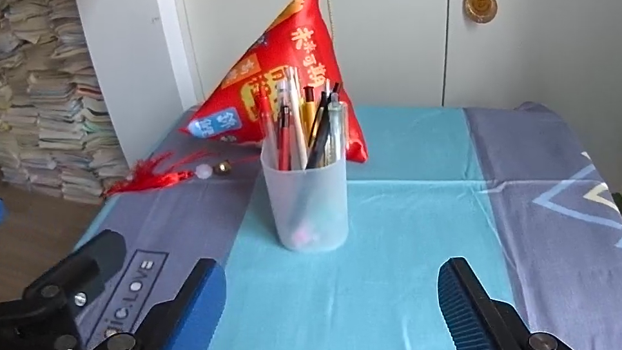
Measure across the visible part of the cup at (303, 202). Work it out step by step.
Real size ≈ 6.3 cm
Edges: (270, 203), (347, 201)
Size in the image = sqrt((347 - 270)^2 + (203 - 201)^2) = 77 px
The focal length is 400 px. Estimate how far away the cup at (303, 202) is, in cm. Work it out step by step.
Depth = focal length * real size / size in the image = 400 * 6.3 / 77 = 32.7 cm
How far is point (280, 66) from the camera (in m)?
0.41
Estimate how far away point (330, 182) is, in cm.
30.6
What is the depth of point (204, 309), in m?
0.10
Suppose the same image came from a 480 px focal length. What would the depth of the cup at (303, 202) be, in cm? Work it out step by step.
Depth = focal length * real size / size in the image = 480 * 6.3 / 77 = 39.3 cm
